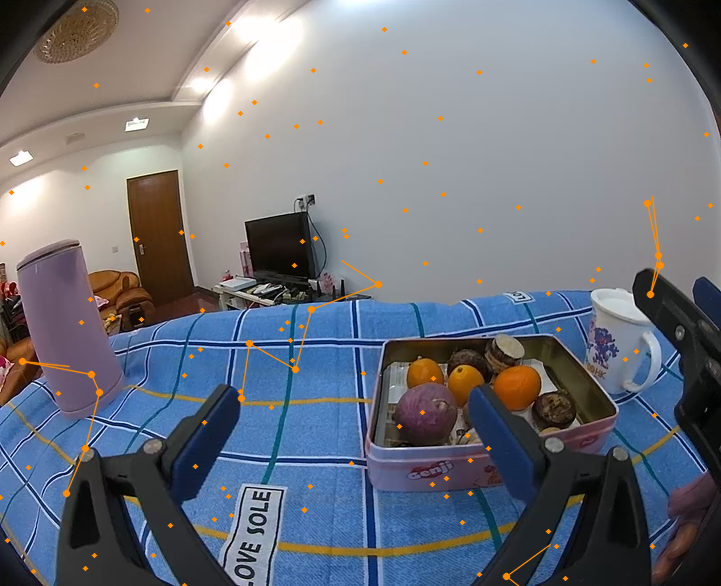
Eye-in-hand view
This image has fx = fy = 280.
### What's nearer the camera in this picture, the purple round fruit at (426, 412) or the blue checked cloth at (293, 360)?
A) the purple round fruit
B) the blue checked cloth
A)

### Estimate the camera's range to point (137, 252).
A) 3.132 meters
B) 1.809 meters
A)

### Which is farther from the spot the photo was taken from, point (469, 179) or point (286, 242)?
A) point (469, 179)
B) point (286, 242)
B)

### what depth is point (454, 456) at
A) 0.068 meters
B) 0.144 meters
B)

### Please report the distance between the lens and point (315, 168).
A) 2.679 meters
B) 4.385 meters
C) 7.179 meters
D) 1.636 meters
D)

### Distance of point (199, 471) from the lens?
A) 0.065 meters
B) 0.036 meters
A)

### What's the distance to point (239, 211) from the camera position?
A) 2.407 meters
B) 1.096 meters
A)

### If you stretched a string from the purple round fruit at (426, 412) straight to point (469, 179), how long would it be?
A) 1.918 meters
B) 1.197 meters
B)

